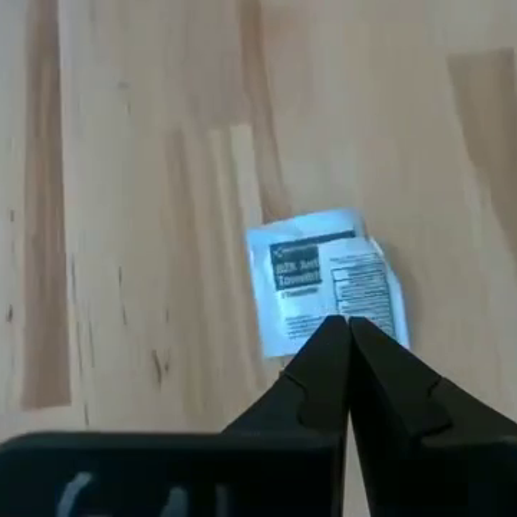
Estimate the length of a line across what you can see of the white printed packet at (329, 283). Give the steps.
Physical span ≈ 5.8 cm
Opposite edges: (255, 294), (394, 275)
Span in pixels = √((394 − 255)² + (294 − 275)²) = 140 px
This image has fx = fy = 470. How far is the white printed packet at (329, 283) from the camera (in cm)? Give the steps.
Depth = focal length × physical span / span in pixels = 470 × 5.8 / 140 = 19.5 cm
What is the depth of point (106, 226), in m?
0.20
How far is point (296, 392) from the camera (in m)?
0.07
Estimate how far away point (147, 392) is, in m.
0.19
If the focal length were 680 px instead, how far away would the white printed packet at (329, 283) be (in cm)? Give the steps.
Depth = focal length × physical span / span in pixels = 680 × 5.8 / 140 = 28.2 cm
